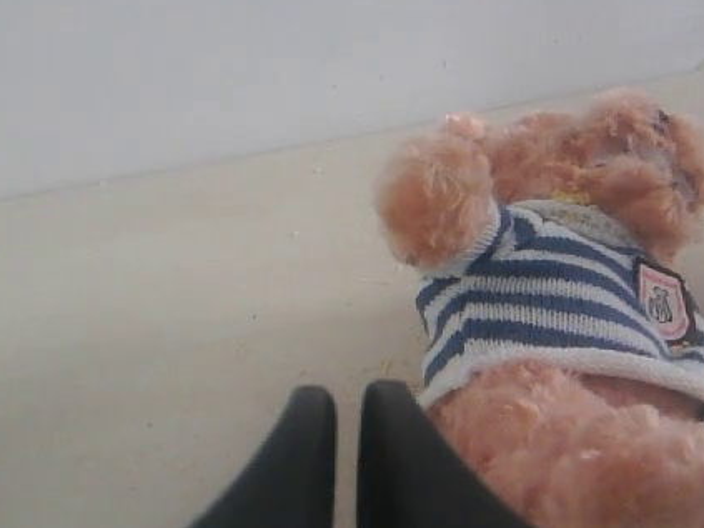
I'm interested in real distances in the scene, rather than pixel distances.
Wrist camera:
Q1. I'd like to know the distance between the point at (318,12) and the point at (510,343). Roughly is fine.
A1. A string stretched from the point at (318,12) to the point at (510,343) would measure 0.41 m.

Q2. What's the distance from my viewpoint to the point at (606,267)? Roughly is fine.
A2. Along the camera's viewing axis, the point at (606,267) is 0.34 m out.

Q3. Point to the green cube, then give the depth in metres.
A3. I'd need a view that shows the green cube, and this one doesn't.

